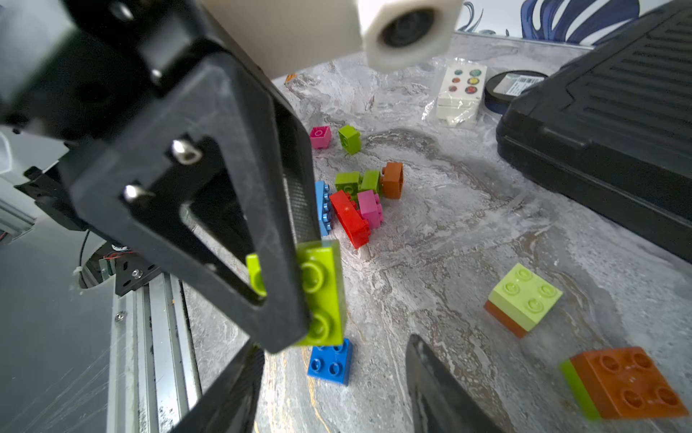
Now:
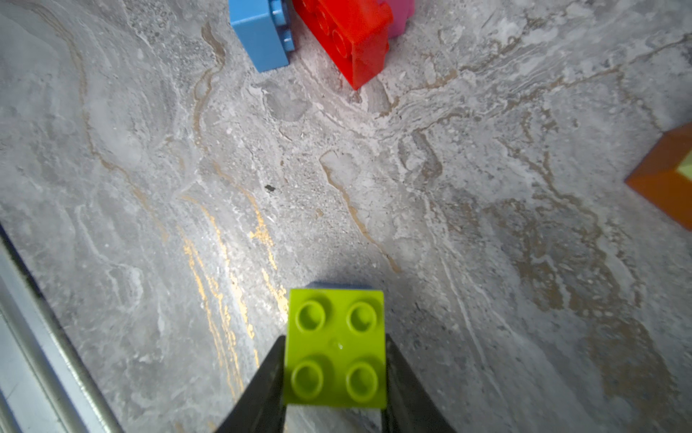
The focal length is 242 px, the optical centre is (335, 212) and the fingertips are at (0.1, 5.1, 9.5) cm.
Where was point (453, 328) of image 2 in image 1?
[389, 377]
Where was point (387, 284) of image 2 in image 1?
[358, 346]
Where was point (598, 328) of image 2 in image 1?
[470, 389]
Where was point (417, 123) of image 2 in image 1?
[382, 267]
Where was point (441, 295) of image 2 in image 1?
[385, 357]
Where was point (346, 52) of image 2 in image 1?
[350, 233]
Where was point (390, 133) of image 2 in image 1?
[369, 270]
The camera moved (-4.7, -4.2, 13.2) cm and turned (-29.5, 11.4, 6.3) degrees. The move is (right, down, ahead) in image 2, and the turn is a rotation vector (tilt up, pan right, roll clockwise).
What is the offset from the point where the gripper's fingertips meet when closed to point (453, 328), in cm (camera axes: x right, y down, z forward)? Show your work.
Same point in image 1: (389, 377)
Lens distortion: small
Corrected for the turn = (389, 377) rotated by (29.5, -11.4, -6.3) degrees = (343, 227)
Shift in x = 343 - 453 = -110 px
Pixels from centre = 343 - 335 = 8 px
Depth = (focal length × move right - pixels from centre × move ahead) / shift = (242 × (-4.7) - 8 × 13.2) / (-110) = (-1137.4 - 105.6) / (-110) = -1243 / (-110) = 11.3 cm
Right of the camera ≈ 5.6 cm
Down from the camera ≈ 5.1 cm
Offset = (right, down, depth) - fingertips = (5.6, 5.1, 11.3) - (0.1, 5.1, 9.5) = (5.5, 0.0, 1.8) cm
Would the fingertips close on that exact spot? no
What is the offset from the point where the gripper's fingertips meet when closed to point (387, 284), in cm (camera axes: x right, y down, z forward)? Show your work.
Same point in image 1: (358, 346)
Lens distortion: small, but non-square pixels can throw off triangulation
Estimated depth ≈ 11.7 cm
Right of the camera ≈ 2.5 cm
Down from the camera ≈ 3.3 cm
Offset = (right, down, depth) - fingertips = (2.5, 3.3, 11.7) - (0.1, 5.1, 9.5) = (2.4, -1.8, 2.2) cm
Would the fingertips close on that exact spot? no
